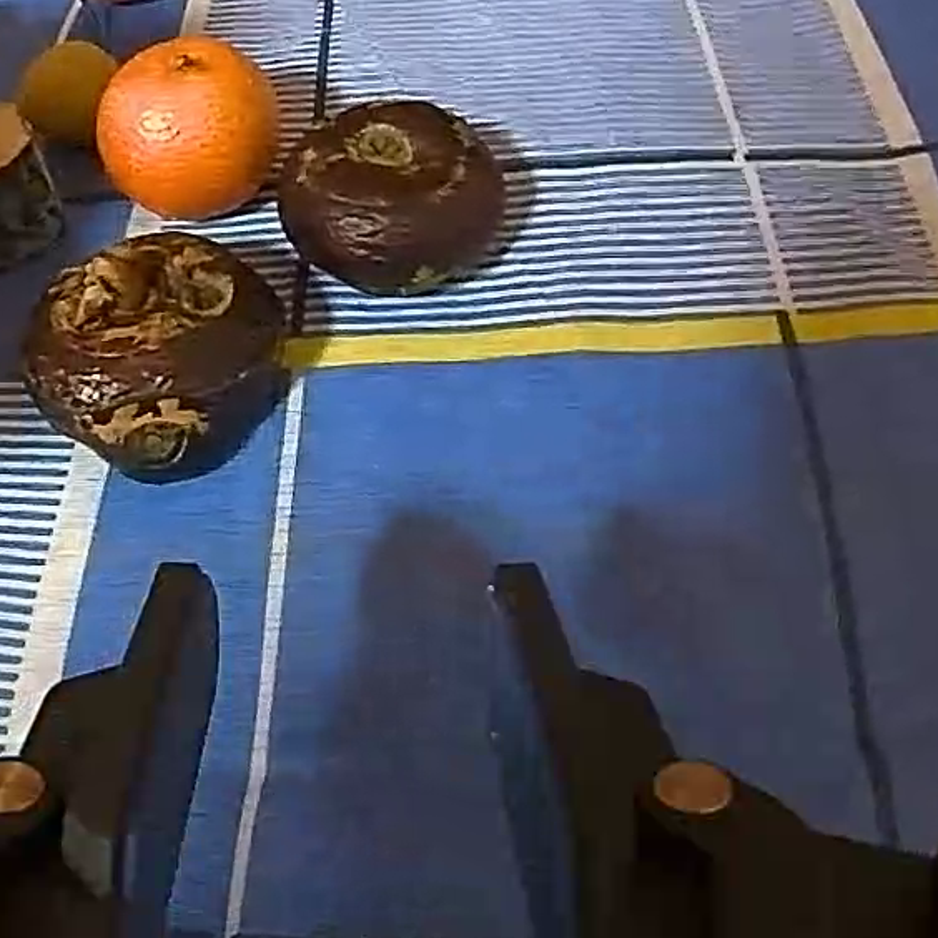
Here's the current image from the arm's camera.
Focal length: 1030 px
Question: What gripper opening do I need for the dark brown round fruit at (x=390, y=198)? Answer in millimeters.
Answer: Looks like 43 mm.

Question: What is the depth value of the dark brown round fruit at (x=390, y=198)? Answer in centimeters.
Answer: The camera is 18.7 cm from the dark brown round fruit at (x=390, y=198).

